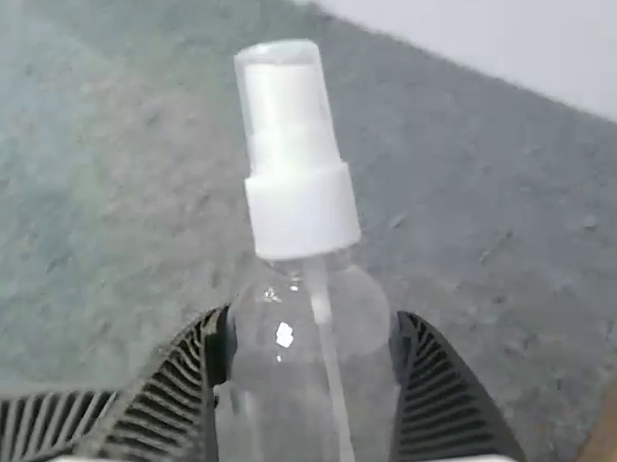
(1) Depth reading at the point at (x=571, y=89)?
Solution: approx. 37.5 cm
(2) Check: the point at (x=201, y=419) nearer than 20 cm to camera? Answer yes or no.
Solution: yes
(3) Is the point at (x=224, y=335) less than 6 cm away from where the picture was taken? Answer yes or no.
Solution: no
